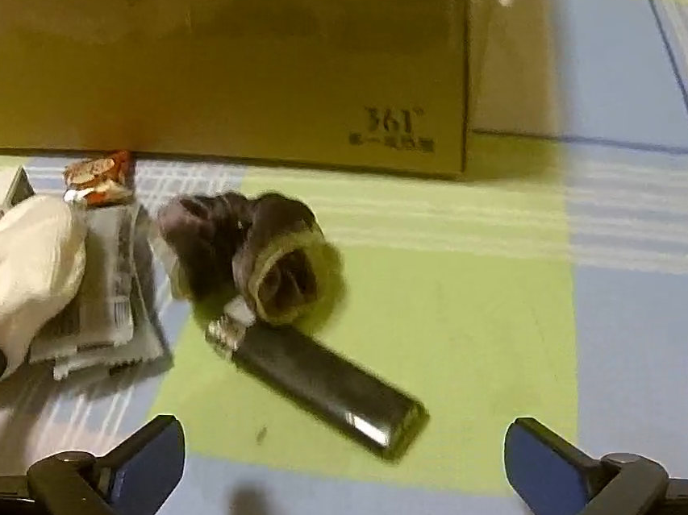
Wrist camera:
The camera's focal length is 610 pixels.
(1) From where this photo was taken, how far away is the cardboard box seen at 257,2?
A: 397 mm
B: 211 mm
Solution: B
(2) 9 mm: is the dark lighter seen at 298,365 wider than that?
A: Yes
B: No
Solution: A
